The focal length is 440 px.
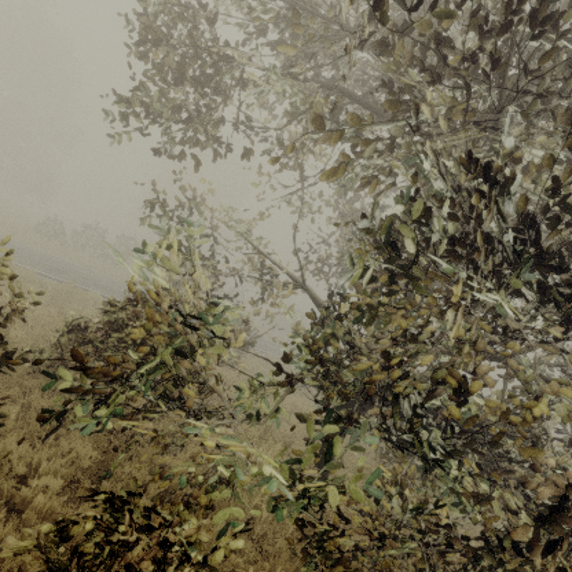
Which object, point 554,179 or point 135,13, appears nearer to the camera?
point 554,179

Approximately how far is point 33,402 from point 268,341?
26.9 meters

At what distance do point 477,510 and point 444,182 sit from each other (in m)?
3.12

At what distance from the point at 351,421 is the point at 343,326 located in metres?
1.13

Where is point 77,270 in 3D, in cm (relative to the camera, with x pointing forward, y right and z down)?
(2237, -1083, -73)

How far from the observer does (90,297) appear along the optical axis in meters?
15.6

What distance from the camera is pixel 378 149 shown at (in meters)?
5.17

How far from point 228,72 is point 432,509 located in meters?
6.79

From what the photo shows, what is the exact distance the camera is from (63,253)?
27.3 m

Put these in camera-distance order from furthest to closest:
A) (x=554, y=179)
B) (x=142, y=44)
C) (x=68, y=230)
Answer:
(x=68, y=230) → (x=142, y=44) → (x=554, y=179)

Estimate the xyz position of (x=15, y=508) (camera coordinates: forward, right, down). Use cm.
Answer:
(470, -321, 264)

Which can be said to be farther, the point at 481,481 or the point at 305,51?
the point at 305,51

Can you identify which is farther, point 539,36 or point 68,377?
point 68,377

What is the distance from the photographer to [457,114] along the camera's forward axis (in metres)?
3.71

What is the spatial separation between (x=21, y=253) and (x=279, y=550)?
18.7 metres

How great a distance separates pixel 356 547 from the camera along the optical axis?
394 cm

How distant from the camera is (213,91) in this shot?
7.71 metres

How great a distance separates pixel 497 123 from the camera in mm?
4881

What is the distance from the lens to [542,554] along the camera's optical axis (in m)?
3.12

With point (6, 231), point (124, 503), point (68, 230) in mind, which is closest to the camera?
point (124, 503)

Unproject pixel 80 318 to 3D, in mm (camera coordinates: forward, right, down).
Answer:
(7187, -3480, 567)
